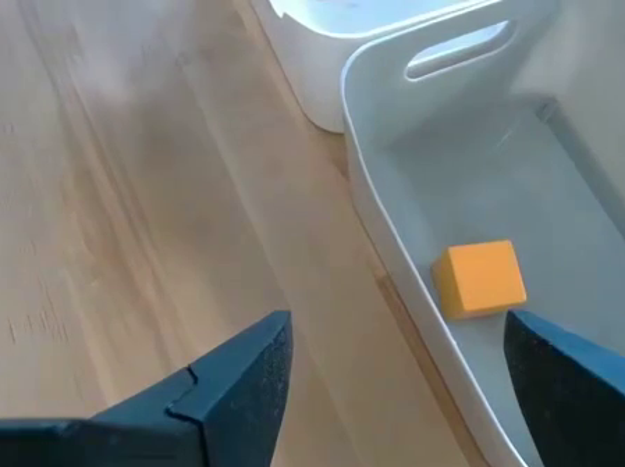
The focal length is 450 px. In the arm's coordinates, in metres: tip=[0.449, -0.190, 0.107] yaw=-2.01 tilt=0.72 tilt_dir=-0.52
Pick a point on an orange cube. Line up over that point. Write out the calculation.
Orange cube: pixel (480, 278)
Spot straight below the gripper: (366, 375)
Gap right in the picture: about 0.049 m
Gap up in the picture: about 0.040 m
Picture right, in the arm's axes = (cos(yaw), sin(yaw)) = (cos(-2.01), sin(-2.01)) = (-0.425, -0.905)
Picture up, in the arm's axes = (-sin(yaw), cos(yaw)) = (0.905, -0.425)
Move = gap right * picture right + gap up * picture up = 0.049 * (-0.425, -0.905) + 0.040 * (0.905, -0.425) = (0.015, -0.061) m
New position = tip + move = (0.449, -0.190) + (0.015, -0.061) = (0.464, -0.251) m
Distance to move = sqrt(0.015^2 + (-0.061)^2) = 0.063 m
Already lined up (within 0.02 m)? 0.063 >= 0.02, so no
